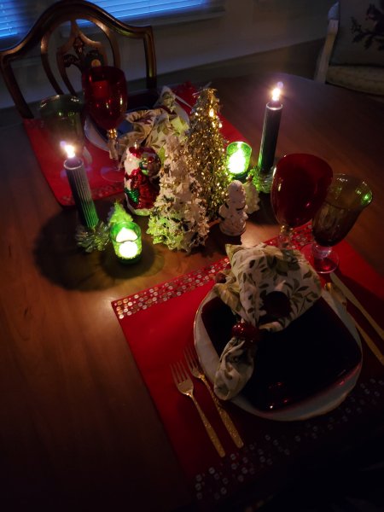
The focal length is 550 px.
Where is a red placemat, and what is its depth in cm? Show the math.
Position in the image: (97, 156)
Endpoints: (41, 170), (227, 122)
Span in the image = sqrt((227 - 41)^2 + (170 - 122)^2) = 192 px
Real span ≈ 43.0 cm
Distance = focal length * real span / span in the image = 550 * 43.0 / 192 = 123.2 cm
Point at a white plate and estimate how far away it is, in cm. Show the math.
Position in the image: (301, 406)
Endpoints: (197, 352), (351, 389)
Span in the image = sqrt((351 - 197)^2 + (389 - 352)^2) = 158 px
Real span ≈ 23.6 cm
Distance = focal length * real span / span in the image = 550 * 23.6 / 158 = 82.2 cm
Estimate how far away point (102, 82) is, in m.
1.13
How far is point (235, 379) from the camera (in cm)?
78.6
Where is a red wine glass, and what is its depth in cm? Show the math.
Position in the image: (107, 107)
Endpoints: (101, 66), (115, 181)
Span in the image = sqrt((115 - 101)^2 + (181 - 66)^2) = 116 px
Real span ≈ 23.6 cm
Distance = focal length * real span / span in the image = 550 * 23.6 / 116 = 111.9 cm
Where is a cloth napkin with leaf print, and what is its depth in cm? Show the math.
Position in the image: (259, 305)
Endpoints: (220, 397), (285, 250)
Span in the image = sqrt((285 - 220)^2 + (397 - 250)^2) = 161 px
Real span ≈ 24.5 cm
Distance = focal length * real span / span in the image = 550 * 24.5 / 161 = 83.7 cm
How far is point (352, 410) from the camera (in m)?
0.82
